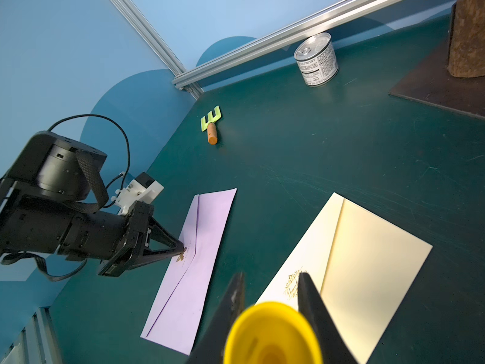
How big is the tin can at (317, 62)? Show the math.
True span ≈ 10.1 cm
Opposite edges: (308, 37), (325, 82)
Span in pixels = √((325 − 308)² + (82 − 37)²) = 48 px
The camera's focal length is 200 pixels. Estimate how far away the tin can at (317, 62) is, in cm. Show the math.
Depth = focal length × true span / span in pixels = 200 × 10.1 / 48 = 42.1 cm
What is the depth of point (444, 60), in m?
0.309
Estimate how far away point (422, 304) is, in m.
0.176
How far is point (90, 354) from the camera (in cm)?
33.4
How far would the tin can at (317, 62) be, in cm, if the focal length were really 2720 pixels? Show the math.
Depth = focal length × true span / span in pixels = 2720 × 10.1 / 48 = 572.3 cm
